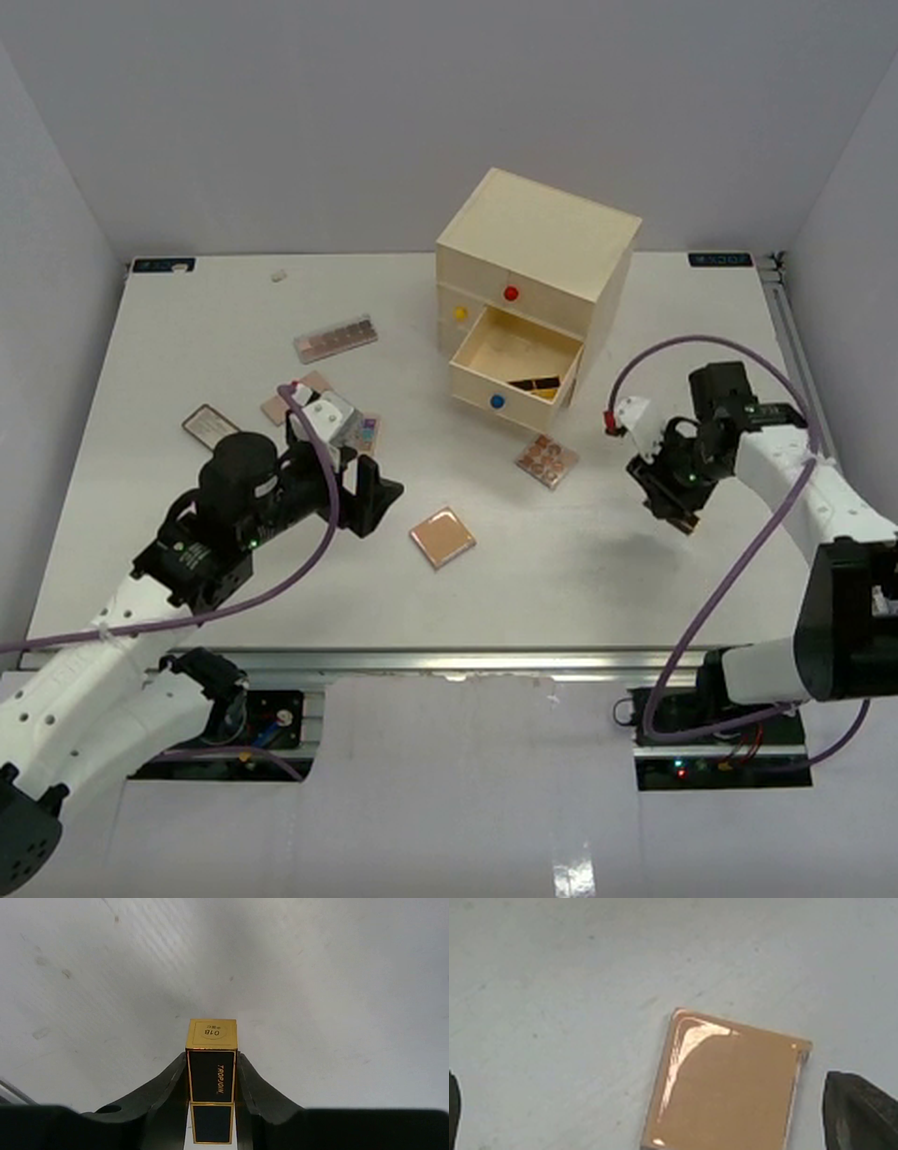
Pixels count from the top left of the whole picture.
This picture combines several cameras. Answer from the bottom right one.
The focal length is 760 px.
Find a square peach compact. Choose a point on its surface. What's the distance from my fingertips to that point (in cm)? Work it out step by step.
Where the fingertips would meet: pixel (636, 1090), depth ~ 14.9 cm
Square peach compact: pixel (729, 1095), depth ~ 34.5 cm
Ahead = object depth - fingertip depth = 34.5 - 14.9 = 19.6 cm
Right of the fingertips ~ 3.5 cm
Down from the fingertips ~ 2.4 cm
Distance = sqrt(ahead**2 + right**2 + down**2) = sqrt(19.6**2 + 3.5**2 + 2.4**2) = 20.1 cm
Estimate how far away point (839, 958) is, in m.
0.384
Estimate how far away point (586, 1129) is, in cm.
33.9
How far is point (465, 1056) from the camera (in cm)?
34.5
